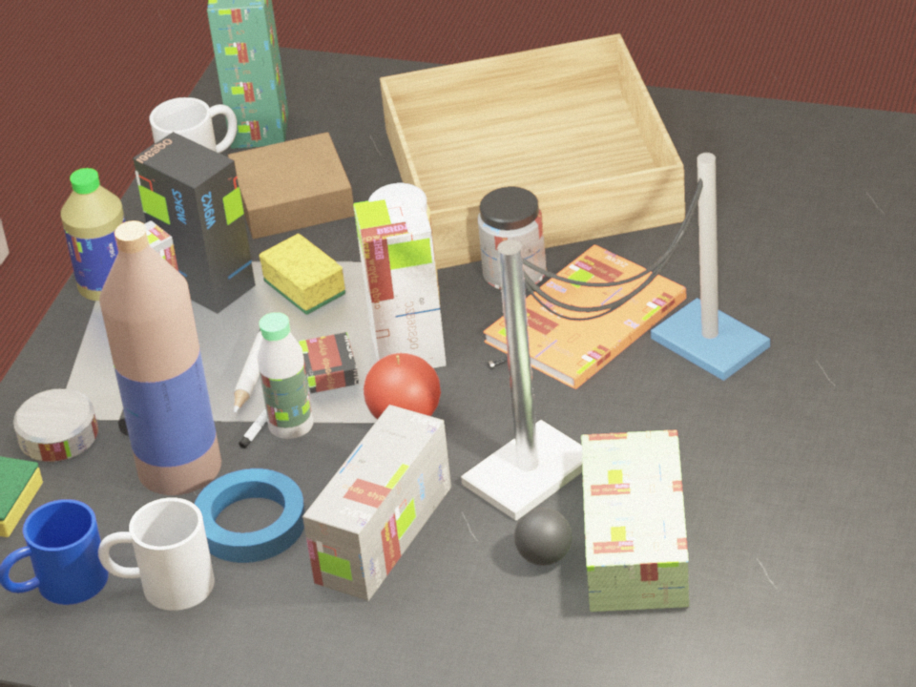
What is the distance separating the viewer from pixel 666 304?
2750 millimetres

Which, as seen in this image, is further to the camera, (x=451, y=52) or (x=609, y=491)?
(x=451, y=52)

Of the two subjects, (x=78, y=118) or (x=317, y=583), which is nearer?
(x=317, y=583)

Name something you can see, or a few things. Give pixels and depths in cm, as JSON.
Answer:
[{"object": "ball", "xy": [542, 536], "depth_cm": 244.1}, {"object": "box", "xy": [400, 278], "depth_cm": 263.4}]

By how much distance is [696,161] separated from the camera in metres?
2.968

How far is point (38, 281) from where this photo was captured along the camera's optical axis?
417.8 centimetres

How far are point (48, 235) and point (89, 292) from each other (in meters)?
1.456

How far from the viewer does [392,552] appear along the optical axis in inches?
97.77

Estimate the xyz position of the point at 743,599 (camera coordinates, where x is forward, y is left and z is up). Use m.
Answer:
(2.422, -0.275, -0.246)

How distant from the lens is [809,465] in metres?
2.557

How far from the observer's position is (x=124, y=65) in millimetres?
4659

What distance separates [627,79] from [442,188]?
268mm

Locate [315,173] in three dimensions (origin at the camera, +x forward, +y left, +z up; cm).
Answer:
(294.0, 16.7, 19.9)

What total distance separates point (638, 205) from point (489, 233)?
19.7 cm

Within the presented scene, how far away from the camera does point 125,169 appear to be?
440.5 cm

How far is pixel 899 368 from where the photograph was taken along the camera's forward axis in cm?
265.9

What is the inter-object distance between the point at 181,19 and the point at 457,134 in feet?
6.008

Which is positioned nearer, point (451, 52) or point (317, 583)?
point (317, 583)
